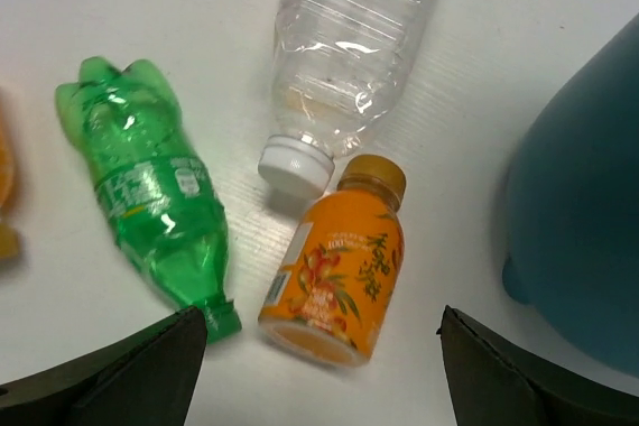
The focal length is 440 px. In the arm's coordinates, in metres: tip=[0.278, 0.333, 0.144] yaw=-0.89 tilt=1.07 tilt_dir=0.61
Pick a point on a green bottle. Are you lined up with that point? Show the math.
Green bottle: pixel (120, 117)
Going straight down, the gripper lands at: (313, 326)
Error right in the image ≈ -0.099 m
Error up in the image ≈ 0.105 m
Image right, in the arm's axes = (cos(yaw), sin(yaw)) = (cos(-0.89), sin(-0.89)) = (0.629, -0.777)
Image up, in the arm's axes = (-sin(yaw), cos(yaw)) = (0.777, 0.629)
Move = error right * image right + error up * image up = -0.099 * (0.629, -0.777) + 0.105 * (0.777, 0.629) = (0.019, 0.143) m
Goal = tip + move = (0.278, 0.333) + (0.019, 0.143) = (0.297, 0.476) m
Distance to move = sqrt(0.019^2 + 0.143^2) = 0.144 m
Lined up (within 0.02 m)? 0.144 >= 0.02, so no
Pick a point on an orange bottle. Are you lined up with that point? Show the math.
Orange bottle: pixel (326, 302)
Going straight down, the gripper lands at: (313, 326)
Error right in the image ≈ 0.007 m
Error up in the image ≈ 0.011 m
Image right, in the arm's axes = (cos(yaw), sin(yaw)) = (cos(-0.89), sin(-0.89)) = (0.629, -0.777)
Image up, in the arm's axes = (-sin(yaw), cos(yaw)) = (0.777, 0.629)
Move = error right * image right + error up * image up = 0.007 * (0.629, -0.777) + 0.011 * (0.777, 0.629) = (0.013, 0.001) m
Goal = tip + move = (0.278, 0.333) + (0.013, 0.001) = (0.291, 0.334) m
Distance to move = sqrt(0.013^2 + 0.001^2) = 0.013 m
Lined up (within 0.02 m)? 0.013 < 0.02, so yes
